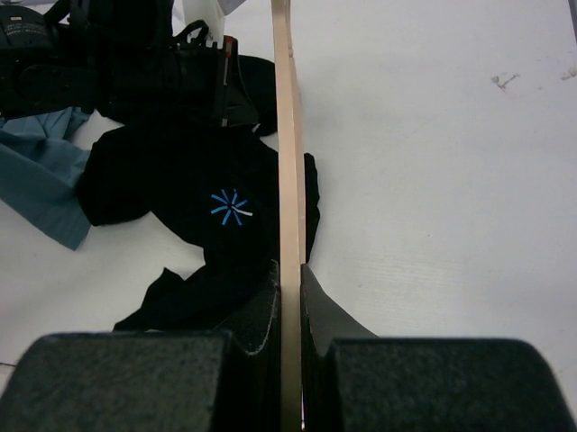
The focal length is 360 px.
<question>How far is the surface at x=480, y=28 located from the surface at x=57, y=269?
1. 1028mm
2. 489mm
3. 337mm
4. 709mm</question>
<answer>4</answer>
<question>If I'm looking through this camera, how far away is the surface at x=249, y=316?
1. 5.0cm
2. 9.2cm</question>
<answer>2</answer>
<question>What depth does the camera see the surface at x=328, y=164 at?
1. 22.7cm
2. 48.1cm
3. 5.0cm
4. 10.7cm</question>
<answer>2</answer>
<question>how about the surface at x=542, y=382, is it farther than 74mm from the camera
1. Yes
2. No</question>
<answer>2</answer>
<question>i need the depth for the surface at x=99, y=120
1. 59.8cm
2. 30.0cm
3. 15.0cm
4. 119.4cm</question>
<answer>1</answer>
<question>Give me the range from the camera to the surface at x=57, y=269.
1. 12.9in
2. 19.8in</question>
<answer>2</answer>
